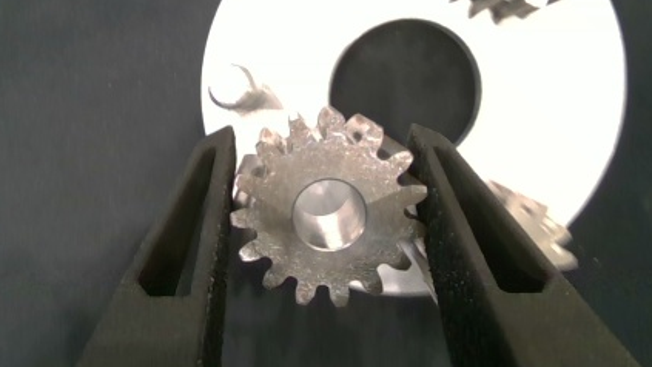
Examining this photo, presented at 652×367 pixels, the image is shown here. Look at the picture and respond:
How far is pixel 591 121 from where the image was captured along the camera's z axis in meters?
0.17

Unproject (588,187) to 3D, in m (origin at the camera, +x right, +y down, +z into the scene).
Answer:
(0.087, 0.001, 0.178)

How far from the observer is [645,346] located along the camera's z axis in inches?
7.49

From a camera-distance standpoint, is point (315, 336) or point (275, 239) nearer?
point (275, 239)

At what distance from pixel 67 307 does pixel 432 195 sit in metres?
0.16

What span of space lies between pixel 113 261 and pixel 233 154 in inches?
4.29

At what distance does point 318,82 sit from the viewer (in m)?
0.17

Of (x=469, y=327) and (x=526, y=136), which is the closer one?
(x=469, y=327)

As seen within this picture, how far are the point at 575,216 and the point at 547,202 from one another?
0.043ft

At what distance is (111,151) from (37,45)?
0.162 feet

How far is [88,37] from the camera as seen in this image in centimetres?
17.7

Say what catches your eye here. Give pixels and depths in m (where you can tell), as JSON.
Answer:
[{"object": "smaller gear", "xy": [324, 208]}, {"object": "round plate", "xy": [282, 13], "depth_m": 0.169}]

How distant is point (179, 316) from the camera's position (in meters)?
0.07

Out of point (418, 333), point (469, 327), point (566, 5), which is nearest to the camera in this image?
point (469, 327)

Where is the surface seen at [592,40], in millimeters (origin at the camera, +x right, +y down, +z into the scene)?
(86, -47, 171)

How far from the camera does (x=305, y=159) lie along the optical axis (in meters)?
0.10

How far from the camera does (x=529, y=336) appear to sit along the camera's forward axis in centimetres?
7.3

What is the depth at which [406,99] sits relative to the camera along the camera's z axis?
0.18 metres
